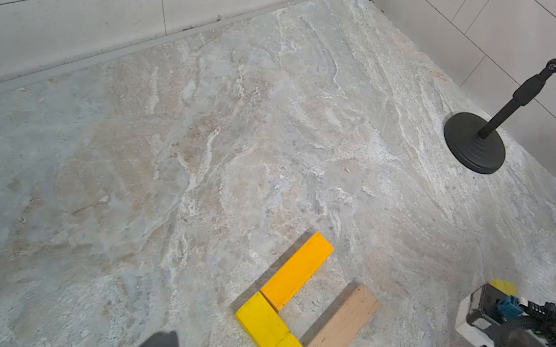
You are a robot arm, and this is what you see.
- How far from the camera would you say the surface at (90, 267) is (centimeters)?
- It's 36.4 centimeters away.
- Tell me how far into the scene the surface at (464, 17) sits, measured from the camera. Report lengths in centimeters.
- I'd estimate 59.9 centimeters.
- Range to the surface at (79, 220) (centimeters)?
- Depth: 38.2 centimeters.
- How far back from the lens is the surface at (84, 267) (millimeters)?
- Maybe 363 millimeters.
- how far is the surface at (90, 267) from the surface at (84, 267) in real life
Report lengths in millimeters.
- About 5 millimeters, straight-line.
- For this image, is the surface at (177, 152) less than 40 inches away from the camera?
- yes
